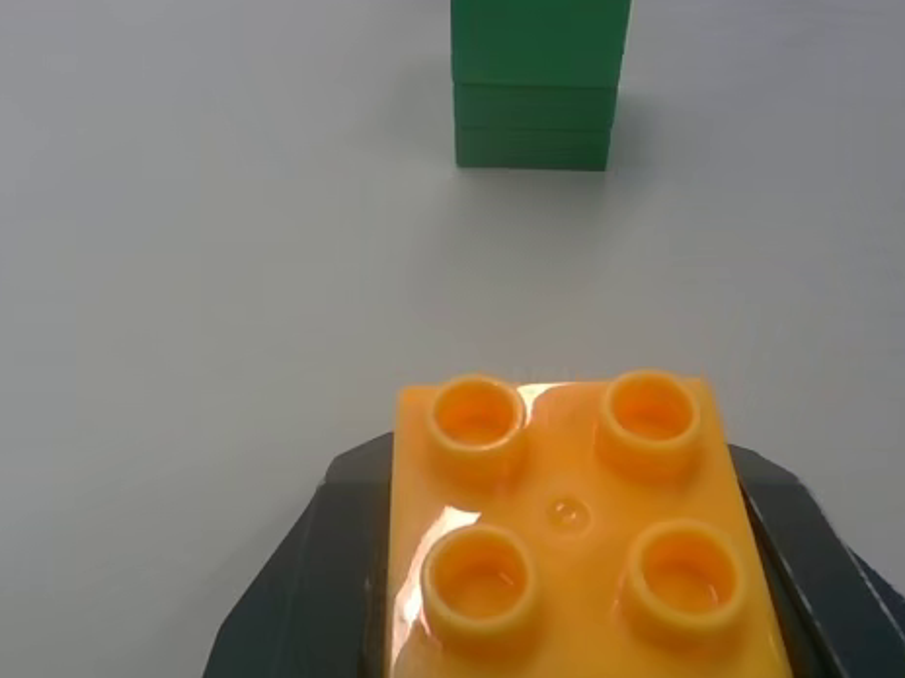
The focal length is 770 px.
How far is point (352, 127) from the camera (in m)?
0.168
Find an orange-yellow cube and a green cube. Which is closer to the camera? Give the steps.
Orange-yellow cube: at (578, 581), depth: about 6.5 cm
Green cube: at (541, 47), depth: about 13.6 cm
Depths: 6.5 < 13.6
Answer: orange-yellow cube
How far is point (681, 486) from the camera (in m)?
0.071
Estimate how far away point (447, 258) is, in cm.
14.1
